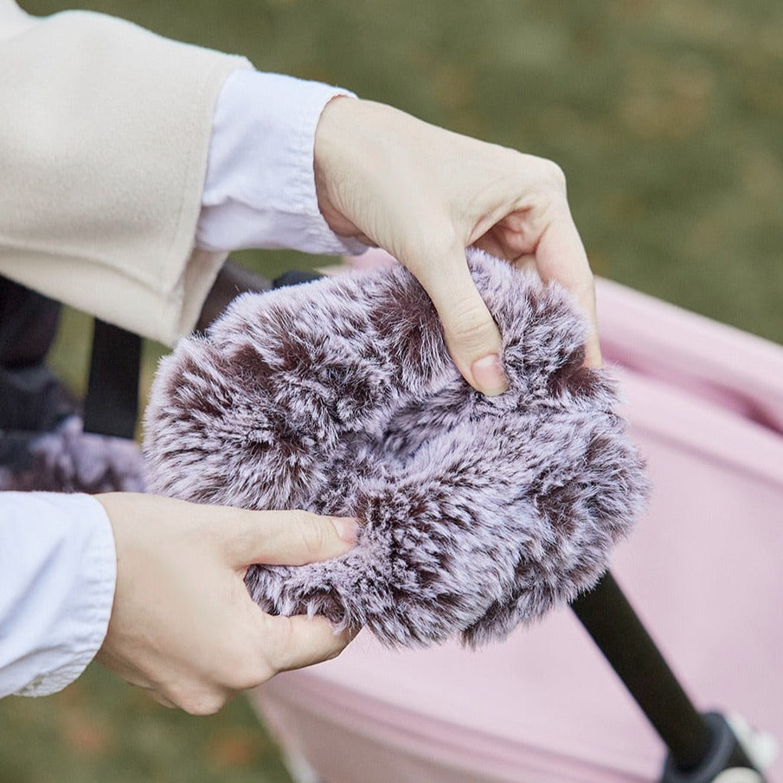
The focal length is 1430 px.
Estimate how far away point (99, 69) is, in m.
0.751
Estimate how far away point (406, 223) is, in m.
0.720
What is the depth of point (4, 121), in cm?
73.8
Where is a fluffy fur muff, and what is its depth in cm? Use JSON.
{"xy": [404, 451], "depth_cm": 67.5}
